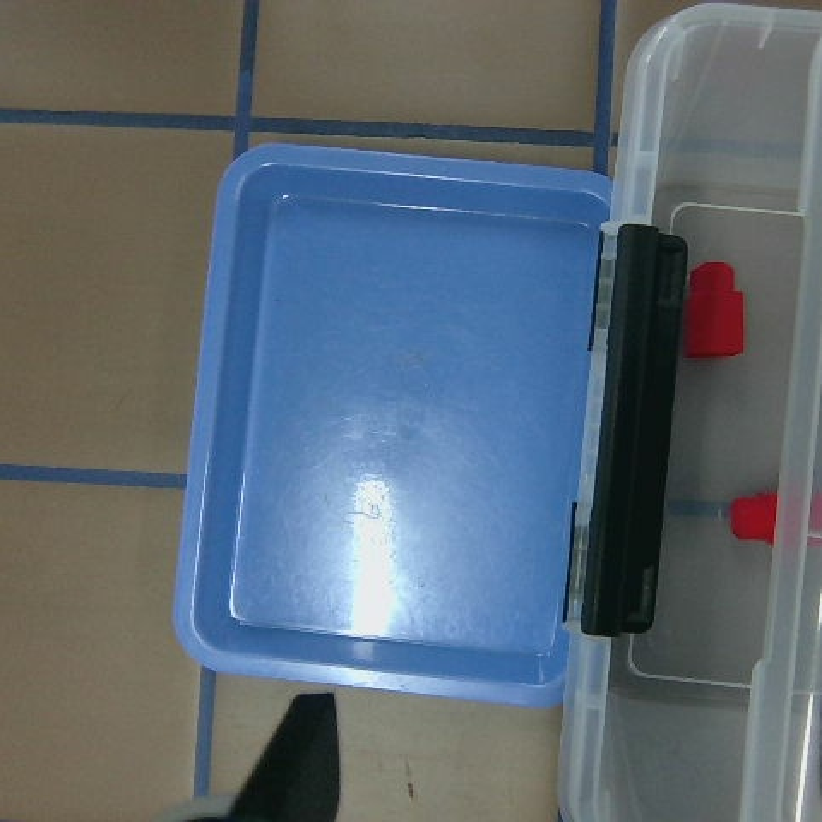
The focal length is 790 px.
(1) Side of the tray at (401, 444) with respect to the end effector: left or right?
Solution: Left.
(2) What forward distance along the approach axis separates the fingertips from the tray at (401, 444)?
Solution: Approximately 0.363 metres.
